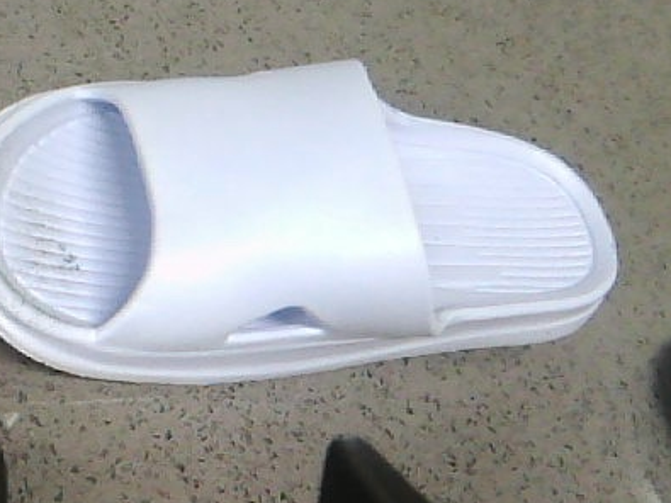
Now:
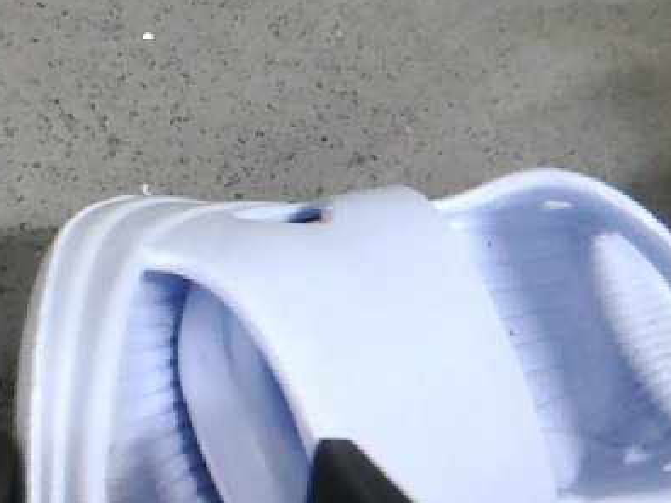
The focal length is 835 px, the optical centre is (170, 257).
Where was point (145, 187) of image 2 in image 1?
hidden
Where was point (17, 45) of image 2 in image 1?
[283, 11]
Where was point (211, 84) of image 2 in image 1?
[436, 75]
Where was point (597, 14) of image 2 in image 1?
out of view
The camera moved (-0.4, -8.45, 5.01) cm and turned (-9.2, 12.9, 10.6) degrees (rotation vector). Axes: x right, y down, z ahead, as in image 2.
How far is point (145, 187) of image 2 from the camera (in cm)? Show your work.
In image 1: hidden, so can't triangulate
Depth ≈ 27.3 cm
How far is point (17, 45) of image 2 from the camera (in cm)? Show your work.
In image 1: (283, 11)
Lens distortion: small
Without the rotation = (283, 11) rotated by (9.2, -12.9, -10.6) degrees = (33, -144)
Shift in y = -144 - 45 = -189 px
Pixels from centre = -144 - 257 = -401 px
Depth = (focal length * move down - pixels from centre * move ahead) / shift = (835 * (-8.45) - (-401) * 5.01) / (-189) = (-7055.75 - (-2009.01)) / (-189) = -5046.74 / (-189) = 26.7 cm
